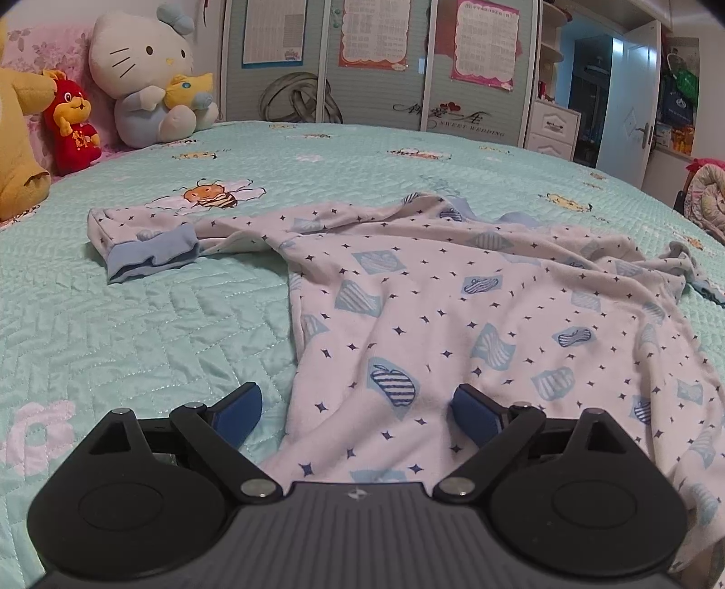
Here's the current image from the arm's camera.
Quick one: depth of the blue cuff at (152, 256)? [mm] 212 mm
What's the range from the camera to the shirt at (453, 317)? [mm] 184 mm
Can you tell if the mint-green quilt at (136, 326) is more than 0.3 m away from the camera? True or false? False
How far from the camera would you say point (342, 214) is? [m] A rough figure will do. 0.28 m
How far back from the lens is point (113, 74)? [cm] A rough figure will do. 62 cm
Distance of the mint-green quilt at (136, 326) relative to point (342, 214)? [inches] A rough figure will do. 7 in
